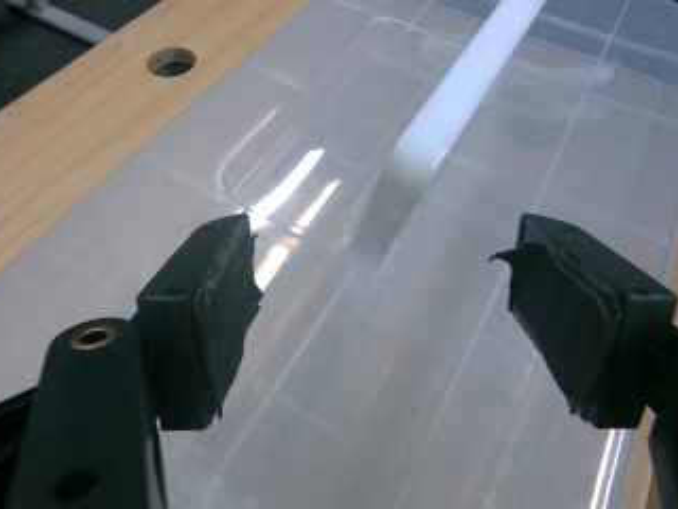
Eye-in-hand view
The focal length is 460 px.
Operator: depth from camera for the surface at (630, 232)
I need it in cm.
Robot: 37.0cm
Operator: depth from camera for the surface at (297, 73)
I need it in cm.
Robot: 46.3cm
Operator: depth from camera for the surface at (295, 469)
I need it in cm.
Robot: 27.8cm
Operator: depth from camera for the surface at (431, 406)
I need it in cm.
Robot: 29.8cm
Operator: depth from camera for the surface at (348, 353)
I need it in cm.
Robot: 31.6cm
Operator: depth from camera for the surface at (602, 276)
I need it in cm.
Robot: 7.8cm
